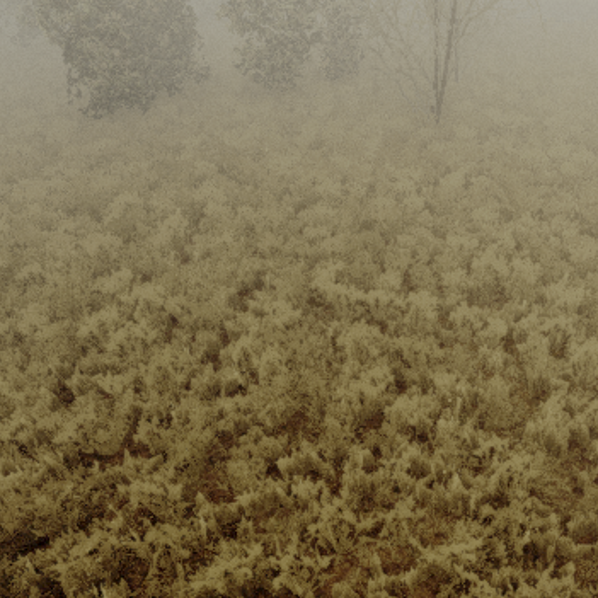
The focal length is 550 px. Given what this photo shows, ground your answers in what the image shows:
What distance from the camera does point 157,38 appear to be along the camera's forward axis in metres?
19.8

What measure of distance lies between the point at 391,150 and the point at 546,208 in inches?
176

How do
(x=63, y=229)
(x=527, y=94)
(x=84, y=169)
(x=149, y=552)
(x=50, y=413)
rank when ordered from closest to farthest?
(x=149, y=552) < (x=50, y=413) < (x=63, y=229) < (x=84, y=169) < (x=527, y=94)

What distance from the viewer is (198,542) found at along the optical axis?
5337mm

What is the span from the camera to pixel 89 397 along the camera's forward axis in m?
7.46

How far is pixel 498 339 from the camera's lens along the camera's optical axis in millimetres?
7085

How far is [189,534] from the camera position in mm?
5402

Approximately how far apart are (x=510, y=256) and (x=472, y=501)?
513 centimetres

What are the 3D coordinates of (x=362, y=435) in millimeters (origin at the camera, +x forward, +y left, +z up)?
(6293, -765, -1614)

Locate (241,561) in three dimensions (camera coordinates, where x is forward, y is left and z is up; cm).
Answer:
(457, 47, -222)

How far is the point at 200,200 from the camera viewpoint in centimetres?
1200

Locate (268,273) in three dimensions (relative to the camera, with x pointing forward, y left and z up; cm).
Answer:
(936, 44, 40)

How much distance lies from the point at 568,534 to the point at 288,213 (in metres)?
8.07

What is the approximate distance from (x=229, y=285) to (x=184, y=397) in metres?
2.48

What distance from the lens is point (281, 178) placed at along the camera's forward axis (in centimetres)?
1246

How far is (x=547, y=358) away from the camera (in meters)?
6.43

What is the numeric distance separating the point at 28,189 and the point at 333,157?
684 centimetres

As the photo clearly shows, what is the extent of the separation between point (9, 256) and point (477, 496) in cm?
903

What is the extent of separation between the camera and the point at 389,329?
25.5 ft

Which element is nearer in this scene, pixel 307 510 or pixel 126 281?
pixel 307 510

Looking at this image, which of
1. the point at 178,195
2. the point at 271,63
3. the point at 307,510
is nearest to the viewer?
the point at 307,510

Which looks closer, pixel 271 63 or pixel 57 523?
pixel 57 523

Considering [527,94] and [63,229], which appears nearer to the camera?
[63,229]
